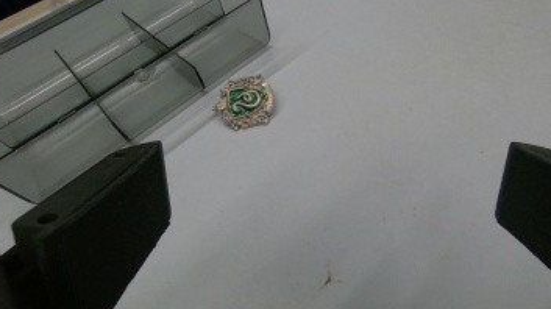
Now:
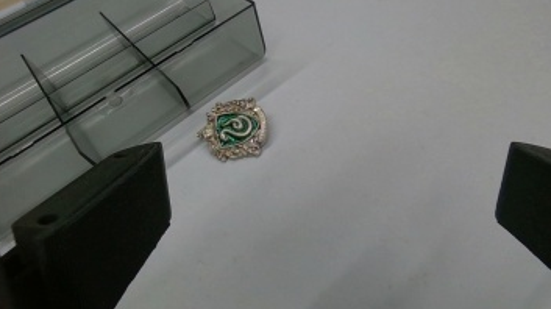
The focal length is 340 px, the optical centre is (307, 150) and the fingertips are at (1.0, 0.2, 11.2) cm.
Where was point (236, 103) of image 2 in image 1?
[246, 79]
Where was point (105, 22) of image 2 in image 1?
[127, 21]
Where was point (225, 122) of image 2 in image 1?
[237, 96]
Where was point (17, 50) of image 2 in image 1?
[51, 47]
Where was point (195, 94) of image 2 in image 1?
[209, 76]
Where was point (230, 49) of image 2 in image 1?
[238, 39]
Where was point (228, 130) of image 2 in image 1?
[240, 102]
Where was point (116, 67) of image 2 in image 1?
[137, 58]
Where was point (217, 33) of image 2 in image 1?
[226, 24]
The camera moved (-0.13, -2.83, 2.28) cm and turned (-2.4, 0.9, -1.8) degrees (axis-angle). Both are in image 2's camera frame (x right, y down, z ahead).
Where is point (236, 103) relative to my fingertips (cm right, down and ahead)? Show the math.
Same point in image 1: (246, 79)
Lens distortion: small
With the camera's turn undone = (246, 79) rotated by (2.4, -0.9, 1.8) degrees = (242, 62)
Shift in y = 62 − 103 = -41 px
Pixels from centre = 62 − 150 = -88 px
Depth = (focal length × move down − pixels from centre × move ahead) ÷ shift = (340 × (-2.83) − (-88) × 2.28) ÷ (-41) = (-962.2 − (-200.64)) ÷ (-41) = -761.56 ÷ (-41) = 18.6 cm
Right of the camera = (x − centre x) × depth ÷ focal length = (236 − 307) × 18.6 ÷ 340 = -3.9 cm
Down from the camera = (y − centre y) × depth ÷ focal length = (103 − 150) × 18.6 ÷ 340 = -2.6 cm
From the fingertips = (right, down, depth) − fingertips = (-3.9, -2.6, 18.6) − (1.0, 0.2, 11.2) = (-4.9, -2.8, 7.4) cm
Between the fingers? no
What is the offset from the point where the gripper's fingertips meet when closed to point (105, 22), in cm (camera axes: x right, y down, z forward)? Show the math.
Same point in image 1: (127, 21)
Lens distortion: small
With the camera's turn undone = (127, 21) rotated by (2.4, -0.9, 1.8) degrees = (121, -3)
Shift in y = -3 − 22 = -25 px
Pixels from centre = -3 − 150 = -153 px
Depth = (focal length × move down − pixels from centre × move ahead) ÷ shift = (340 × (-2.83) − (-153) × 2.28) ÷ (-25) = (-962.2 − (-348.84)) ÷ (-25) = -613.36 ÷ (-25) = 24.5 cm
Right of the camera ≈ -14.8 cm
Down from the camera ≈ -9.3 cm
From the fingertips = (right, down, depth) − fingertips = (-14.8, -9.3, 24.5) − (1.0, 0.2, 11.2) = (-15.8, -9.5, 13.3) cm
Between the fingers? no
